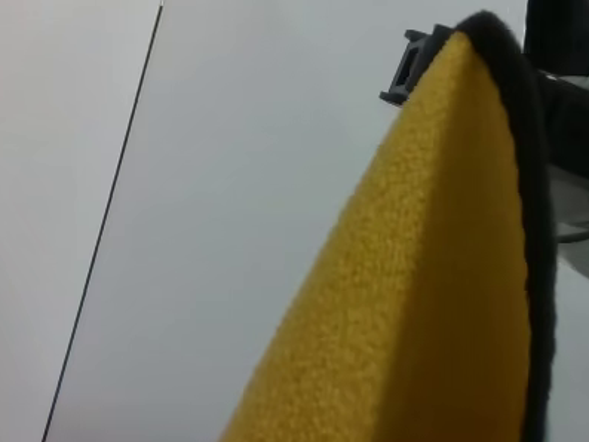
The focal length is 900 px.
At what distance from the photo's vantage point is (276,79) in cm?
96.5

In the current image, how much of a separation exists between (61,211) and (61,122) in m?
0.080

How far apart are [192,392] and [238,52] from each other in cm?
36.8

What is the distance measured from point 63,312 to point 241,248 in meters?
0.179

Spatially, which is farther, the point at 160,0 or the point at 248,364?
the point at 160,0

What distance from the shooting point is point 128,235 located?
908 millimetres

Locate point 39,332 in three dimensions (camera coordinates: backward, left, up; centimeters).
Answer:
(-81.0, 22.6, -10.0)

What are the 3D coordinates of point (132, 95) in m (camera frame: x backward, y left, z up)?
(-0.954, 0.167, 0.129)

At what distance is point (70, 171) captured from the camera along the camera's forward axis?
842 mm

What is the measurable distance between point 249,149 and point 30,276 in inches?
10.38

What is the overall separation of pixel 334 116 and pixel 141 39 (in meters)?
0.218

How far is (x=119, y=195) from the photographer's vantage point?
0.924 meters

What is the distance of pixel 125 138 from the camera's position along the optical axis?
0.946m

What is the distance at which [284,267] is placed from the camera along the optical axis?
2.908 ft

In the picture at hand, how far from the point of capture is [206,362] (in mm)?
855

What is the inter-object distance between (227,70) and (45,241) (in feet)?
0.929

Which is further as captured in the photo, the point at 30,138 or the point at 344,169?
the point at 344,169

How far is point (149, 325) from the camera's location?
87.2 cm

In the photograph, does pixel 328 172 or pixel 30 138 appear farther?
pixel 328 172

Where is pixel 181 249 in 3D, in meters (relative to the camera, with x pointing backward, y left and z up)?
(-0.899, 0.112, -0.029)

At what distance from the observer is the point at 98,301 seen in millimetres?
883
